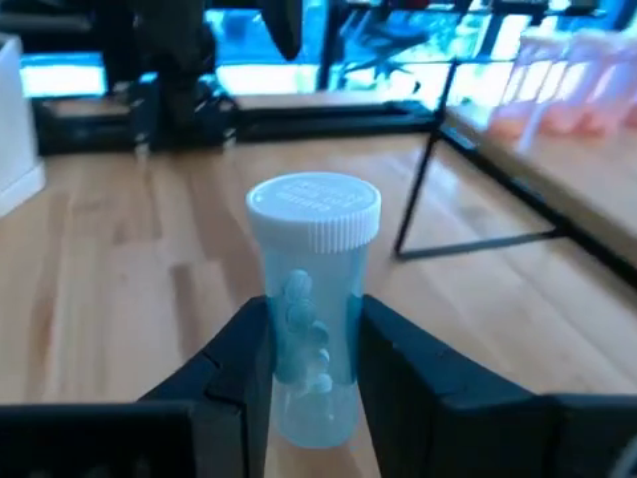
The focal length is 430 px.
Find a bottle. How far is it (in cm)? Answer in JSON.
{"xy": [313, 210], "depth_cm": 8.5}
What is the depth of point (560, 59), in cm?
25.0
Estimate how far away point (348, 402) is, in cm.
10.4
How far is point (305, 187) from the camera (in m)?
0.094
